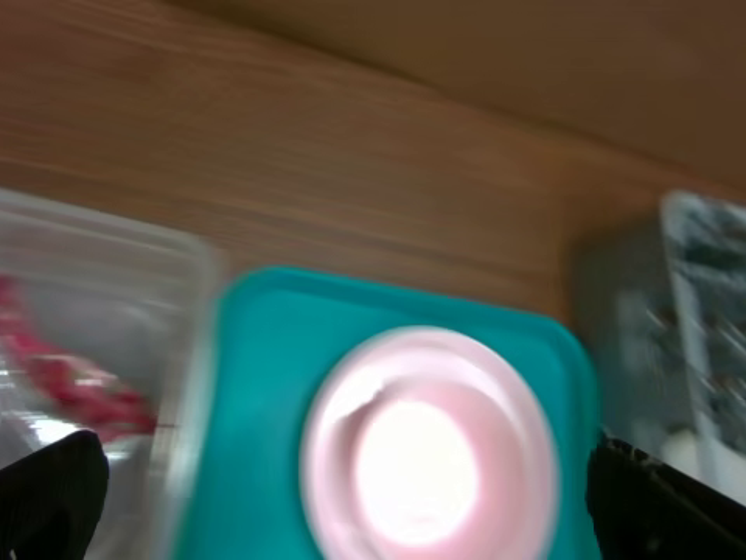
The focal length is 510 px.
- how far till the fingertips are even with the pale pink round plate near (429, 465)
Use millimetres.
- 187 mm
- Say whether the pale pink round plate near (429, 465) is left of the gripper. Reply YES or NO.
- NO
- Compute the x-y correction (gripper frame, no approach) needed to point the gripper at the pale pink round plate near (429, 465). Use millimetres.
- right 56 mm, down 197 mm
